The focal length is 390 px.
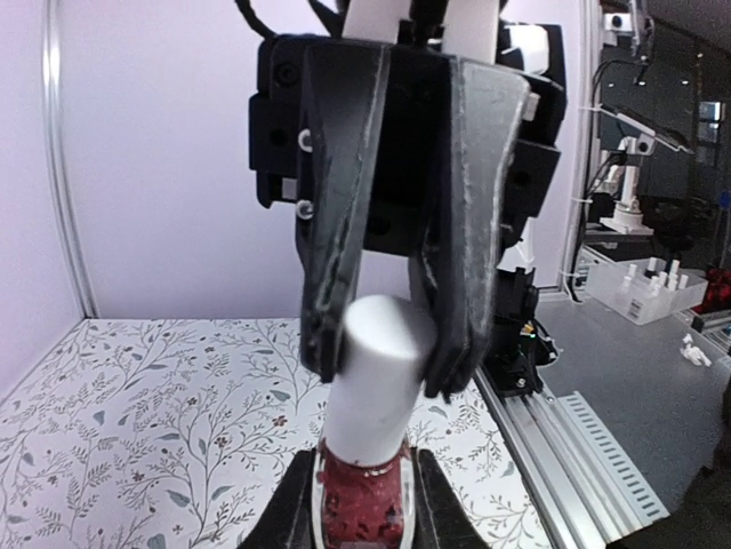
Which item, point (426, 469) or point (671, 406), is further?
point (671, 406)

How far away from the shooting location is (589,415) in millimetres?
413

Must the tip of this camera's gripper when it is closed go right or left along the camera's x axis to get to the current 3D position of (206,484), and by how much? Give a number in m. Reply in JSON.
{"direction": "left", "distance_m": 0.160}

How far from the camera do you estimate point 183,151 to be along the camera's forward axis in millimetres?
616

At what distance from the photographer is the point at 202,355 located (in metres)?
0.563

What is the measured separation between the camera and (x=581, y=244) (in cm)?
71.9

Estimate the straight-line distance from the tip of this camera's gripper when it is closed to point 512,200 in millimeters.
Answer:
94

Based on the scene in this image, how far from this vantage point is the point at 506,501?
1.037 ft

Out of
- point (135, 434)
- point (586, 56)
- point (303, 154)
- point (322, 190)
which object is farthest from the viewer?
point (586, 56)

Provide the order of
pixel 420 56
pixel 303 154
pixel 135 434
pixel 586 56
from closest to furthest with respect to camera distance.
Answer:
pixel 420 56
pixel 303 154
pixel 135 434
pixel 586 56

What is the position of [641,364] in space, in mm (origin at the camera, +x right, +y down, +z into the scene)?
(444, 151, 497)

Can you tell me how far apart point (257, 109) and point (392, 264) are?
59.5 centimetres

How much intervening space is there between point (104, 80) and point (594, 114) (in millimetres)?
925

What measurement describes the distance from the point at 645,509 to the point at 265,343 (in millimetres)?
563

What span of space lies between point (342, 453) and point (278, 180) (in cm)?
9.7

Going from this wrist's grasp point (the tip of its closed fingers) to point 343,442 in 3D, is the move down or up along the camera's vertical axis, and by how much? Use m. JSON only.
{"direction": "up", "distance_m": 0.019}

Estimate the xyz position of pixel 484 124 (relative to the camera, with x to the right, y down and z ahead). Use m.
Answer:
(0.025, -0.030, 0.074)

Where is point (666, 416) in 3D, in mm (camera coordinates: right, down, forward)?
(405, 196, 383)

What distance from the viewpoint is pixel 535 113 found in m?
0.109

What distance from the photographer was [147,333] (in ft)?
2.017

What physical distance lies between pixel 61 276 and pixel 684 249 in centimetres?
382.1

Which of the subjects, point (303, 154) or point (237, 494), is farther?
point (237, 494)

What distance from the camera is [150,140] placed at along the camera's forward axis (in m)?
0.603

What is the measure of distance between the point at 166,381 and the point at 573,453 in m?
0.536

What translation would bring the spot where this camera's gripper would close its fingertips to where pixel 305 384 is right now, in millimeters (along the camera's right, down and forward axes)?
(-76, 103, 409)

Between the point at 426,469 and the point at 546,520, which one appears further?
the point at 546,520

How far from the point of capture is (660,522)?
219 millimetres
